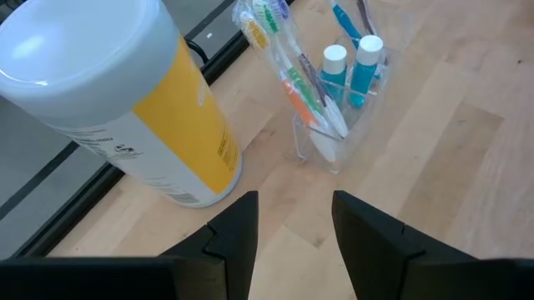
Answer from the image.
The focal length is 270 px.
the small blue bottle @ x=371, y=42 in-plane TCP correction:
9 cm to the right / 7 cm up.
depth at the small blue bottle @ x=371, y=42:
26 cm.
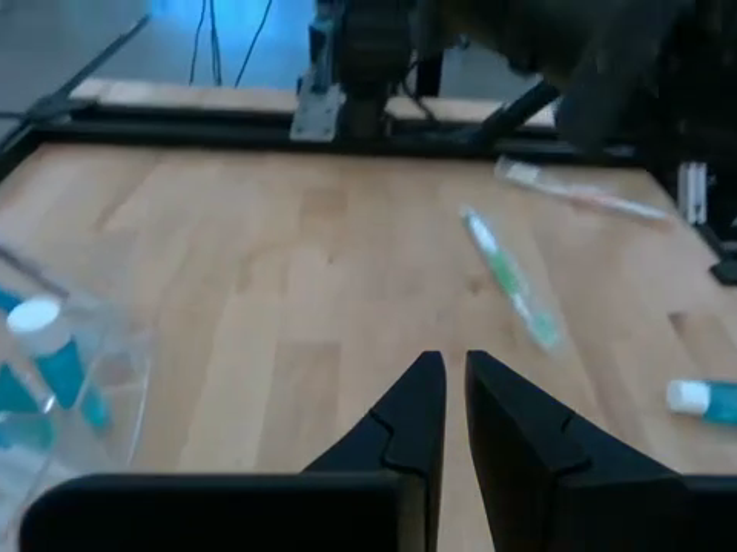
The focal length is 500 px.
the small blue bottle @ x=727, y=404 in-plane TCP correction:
21 cm to the right / 14 cm down.
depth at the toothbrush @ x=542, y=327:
40 cm.
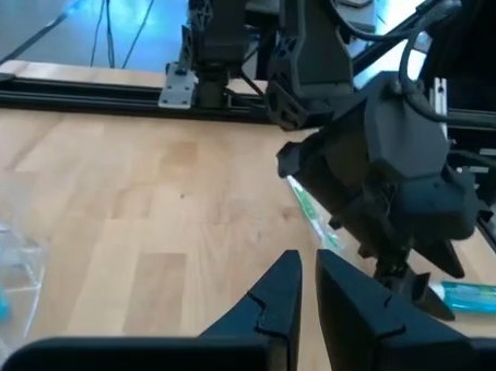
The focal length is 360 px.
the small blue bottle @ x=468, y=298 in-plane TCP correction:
18 cm to the right / 16 cm down.
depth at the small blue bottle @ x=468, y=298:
35 cm.
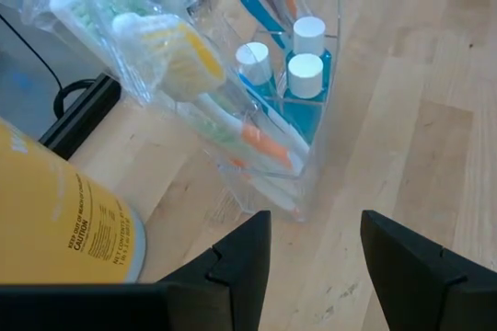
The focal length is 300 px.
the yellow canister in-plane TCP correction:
13 cm to the left / 3 cm down.
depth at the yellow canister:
16 cm.
